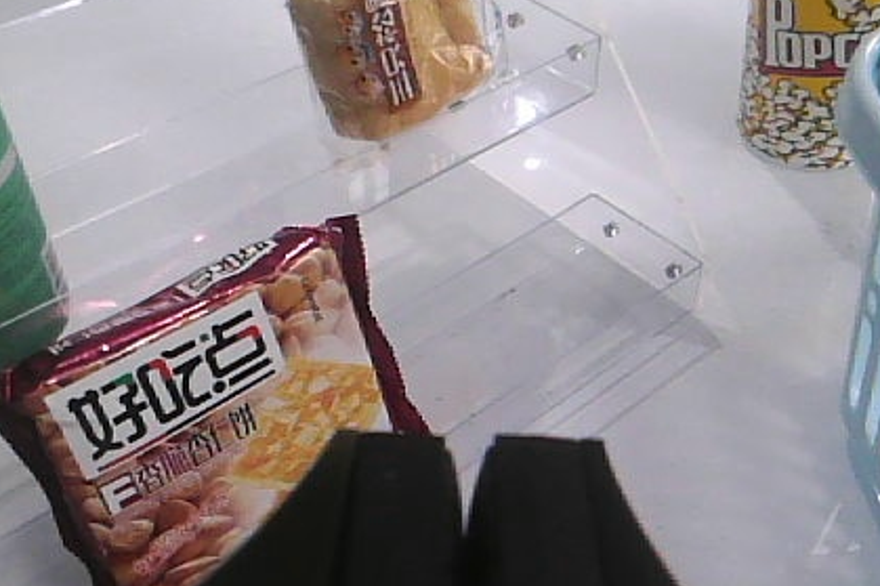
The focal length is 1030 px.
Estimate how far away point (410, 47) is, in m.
0.45
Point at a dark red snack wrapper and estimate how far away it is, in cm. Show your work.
Position in the image: (171, 421)
Endpoints: (53, 510), (376, 327)
Size in pixels = √((376 − 53)² + (510 − 327)²) = 371 px
Physical size ≈ 13.4 cm
Depth = focal length × physical size ÷ size in pixels = 1030 × 13.4 ÷ 371 = 37.2 cm
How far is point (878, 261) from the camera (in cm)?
40.1
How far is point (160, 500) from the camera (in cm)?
36.9
